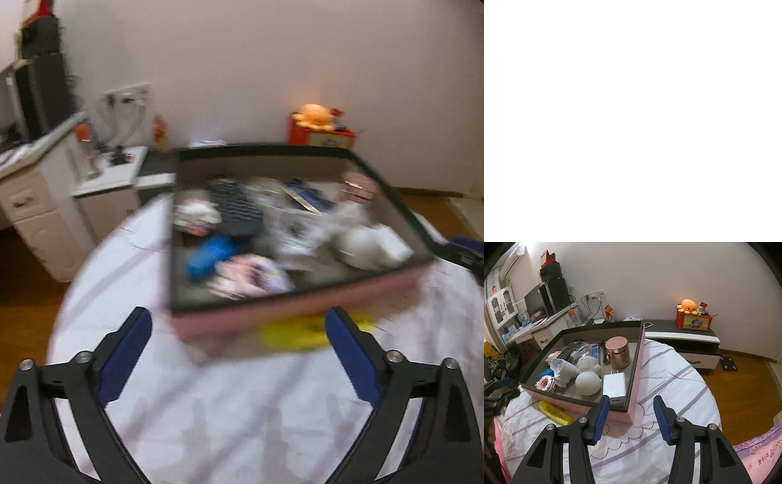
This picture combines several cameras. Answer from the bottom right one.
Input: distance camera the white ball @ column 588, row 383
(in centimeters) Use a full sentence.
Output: The white ball @ column 588, row 383 has a depth from the camera of 18.3 centimeters.
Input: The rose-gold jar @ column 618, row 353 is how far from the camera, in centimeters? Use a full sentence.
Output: Relative to the camera, the rose-gold jar @ column 618, row 353 sits at a depth of 21.6 centimeters.
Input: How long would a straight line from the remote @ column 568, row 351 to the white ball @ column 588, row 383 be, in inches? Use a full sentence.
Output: The remote @ column 568, row 351 and the white ball @ column 588, row 383 are 6.1 inches apart.
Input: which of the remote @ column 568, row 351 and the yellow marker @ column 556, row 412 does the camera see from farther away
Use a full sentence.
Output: Measured from the camera, the farther of the remote @ column 568, row 351 and the yellow marker @ column 556, row 412 is the remote.
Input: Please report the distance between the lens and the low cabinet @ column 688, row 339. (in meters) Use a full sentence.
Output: The camera sees the low cabinet @ column 688, row 339 at a depth of 0.836 meters.
